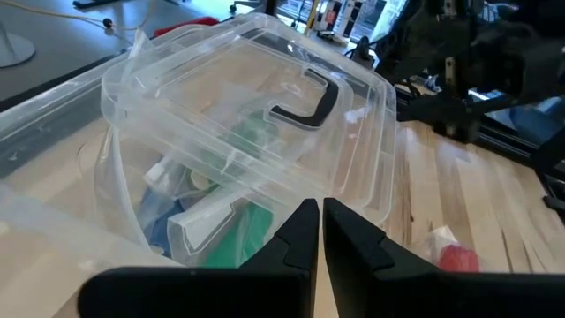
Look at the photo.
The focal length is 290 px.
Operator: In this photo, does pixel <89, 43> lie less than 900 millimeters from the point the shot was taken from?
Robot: no
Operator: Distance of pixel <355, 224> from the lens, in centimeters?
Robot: 7.9 centimeters
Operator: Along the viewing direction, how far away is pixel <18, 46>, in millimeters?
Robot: 1652 millimeters
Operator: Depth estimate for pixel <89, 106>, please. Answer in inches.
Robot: 15.3 inches
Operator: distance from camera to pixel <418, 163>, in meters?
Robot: 0.505 meters
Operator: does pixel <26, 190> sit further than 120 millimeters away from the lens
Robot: yes
